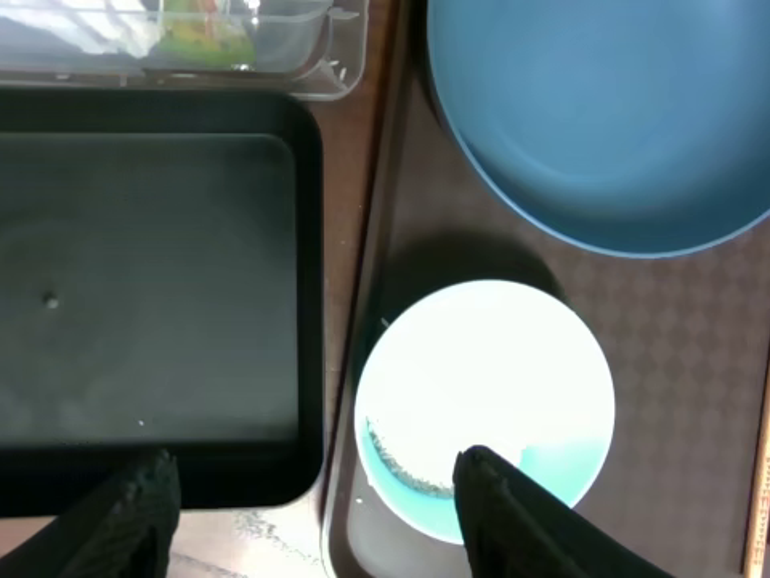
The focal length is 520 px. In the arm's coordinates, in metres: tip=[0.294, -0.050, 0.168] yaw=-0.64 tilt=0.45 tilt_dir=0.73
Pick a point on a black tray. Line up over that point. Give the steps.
Black tray: pixel (60, 238)
Going straight down, the gripper lands at: (276, 349)
Error right in the image ≈ -0.109 m
Error up in the image ≈ 0.056 m
Image right, in the arm's axes = (cos(yaw), sin(yaw)) = (cos(-0.64), sin(-0.64)) = (0.802, -0.597)
Image up, in the arm's axes = (-sin(yaw), cos(yaw)) = (0.597, 0.802)
Move = error right × image right + error up × image up = -0.109 × (0.802, -0.597) + 0.056 × (0.597, 0.802) = (-0.054, 0.110) m
Target = tip + move = (0.294, -0.050) + (-0.054, 0.110) = (0.240, 0.060) m
Distance to move = √((-0.054)² + 0.110²) = 0.123 m
Lined up before moving (within 0.02 m)? 0.123 ≥ 0.02, so no
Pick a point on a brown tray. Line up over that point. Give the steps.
Brown tray: pixel (677, 312)
Going straight down, the gripper lands at: (276, 349)
Error right in the image ≈ 0.223 m
Error up in the image ≈ 0.022 m
Image right, in the arm's axes = (cos(yaw), sin(yaw)) = (cos(-0.64), sin(-0.64)) = (0.802, -0.597)
Image up, in the arm's axes = (-sin(yaw), cos(yaw)) = (0.597, 0.802)
Move = error right × image right + error up × image up = 0.223 × (0.802, -0.597) + 0.022 × (0.597, 0.802) = (0.192, -0.115) m
Target = tip + move = (0.294, -0.050) + (0.192, -0.115) = (0.486, -0.165) m
Distance to move = √(0.192² + (-0.115)²) = 0.224 m
Lined up before moving (within 0.02 m)? 0.224 ≥ 0.02, so no
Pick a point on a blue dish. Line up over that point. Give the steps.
Blue dish: pixel (631, 106)
Going straight down, the gripper lands at: (276, 349)
Error right in the image ≈ 0.189 m
Error up in the image ≈ 0.132 m
Image right, in the arm's axes = (cos(yaw), sin(yaw)) = (cos(-0.64), sin(-0.64)) = (0.802, -0.597)
Image up, in the arm's axes = (-sin(yaw), cos(yaw)) = (0.597, 0.802)
Move = error right × image right + error up × image up = 0.189 × (0.802, -0.597) + 0.132 × (0.597, 0.802) = (0.230, -0.007) m
Target = tip + move = (0.294, -0.050) + (0.230, -0.007) = (0.524, -0.057) m
Distance to move = √(0.230² + (-0.007)²) = 0.230 m
Lined up before moving (within 0.02 m)? 0.230 ≥ 0.02, so no
